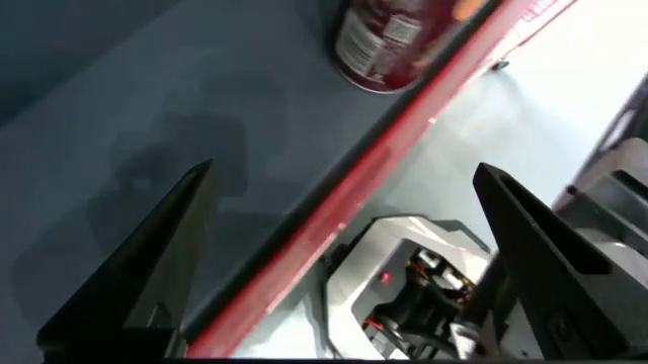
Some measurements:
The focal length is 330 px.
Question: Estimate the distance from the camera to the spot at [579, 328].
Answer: Around 7.4 centimetres

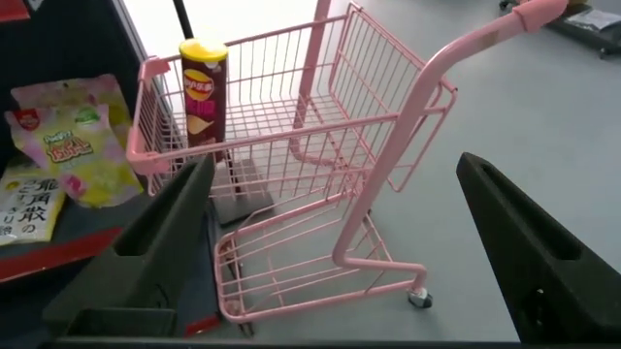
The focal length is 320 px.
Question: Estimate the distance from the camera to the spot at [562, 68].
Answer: Around 205.0 centimetres

